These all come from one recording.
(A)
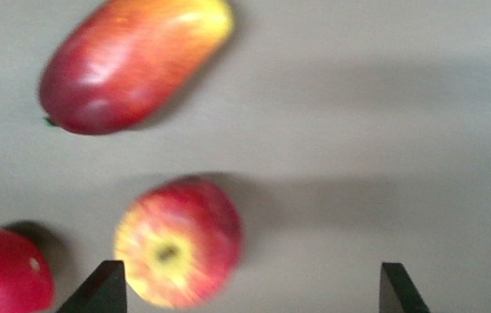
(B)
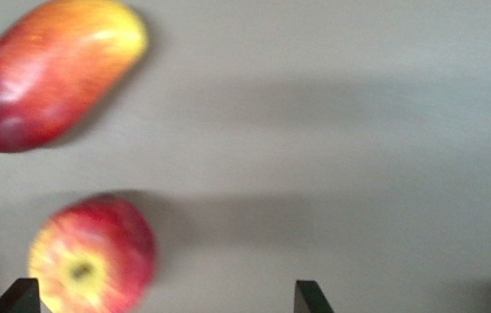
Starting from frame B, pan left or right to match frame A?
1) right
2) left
2

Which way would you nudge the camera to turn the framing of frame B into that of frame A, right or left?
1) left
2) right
1

